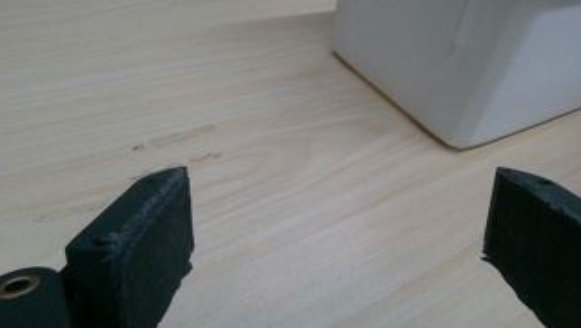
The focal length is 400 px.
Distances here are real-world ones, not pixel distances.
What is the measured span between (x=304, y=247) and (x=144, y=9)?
0.295 metres

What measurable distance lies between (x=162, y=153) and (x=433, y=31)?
18.2 centimetres

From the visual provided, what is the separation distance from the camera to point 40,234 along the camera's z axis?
0.192 meters

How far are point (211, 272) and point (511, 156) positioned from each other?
21.2 centimetres

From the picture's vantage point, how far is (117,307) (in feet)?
0.217

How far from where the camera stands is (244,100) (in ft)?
0.934

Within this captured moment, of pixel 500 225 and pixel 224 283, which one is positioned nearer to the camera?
pixel 500 225

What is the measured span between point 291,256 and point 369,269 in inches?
1.53

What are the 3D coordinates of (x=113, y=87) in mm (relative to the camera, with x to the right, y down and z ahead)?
(-125, -54, 283)

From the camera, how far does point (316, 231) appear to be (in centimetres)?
20.7

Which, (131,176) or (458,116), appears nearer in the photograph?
(131,176)

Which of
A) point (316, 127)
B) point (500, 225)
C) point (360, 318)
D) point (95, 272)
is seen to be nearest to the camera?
point (95, 272)

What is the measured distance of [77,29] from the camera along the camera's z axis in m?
0.337

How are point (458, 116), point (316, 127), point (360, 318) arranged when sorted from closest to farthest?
point (360, 318) → point (458, 116) → point (316, 127)

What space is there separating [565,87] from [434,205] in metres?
0.144

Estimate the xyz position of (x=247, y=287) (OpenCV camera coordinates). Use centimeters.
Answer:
(-1.9, 5.7, 18.1)

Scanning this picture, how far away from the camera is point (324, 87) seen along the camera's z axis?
12.04 inches

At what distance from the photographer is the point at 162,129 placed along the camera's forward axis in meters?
0.254

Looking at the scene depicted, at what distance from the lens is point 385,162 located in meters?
0.250

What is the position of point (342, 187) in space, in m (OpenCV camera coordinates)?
(0.031, 0.014, 0.231)

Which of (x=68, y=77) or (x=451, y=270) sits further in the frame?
(x=68, y=77)

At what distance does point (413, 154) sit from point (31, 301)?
233 mm

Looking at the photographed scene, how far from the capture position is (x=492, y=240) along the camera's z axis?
0.097m
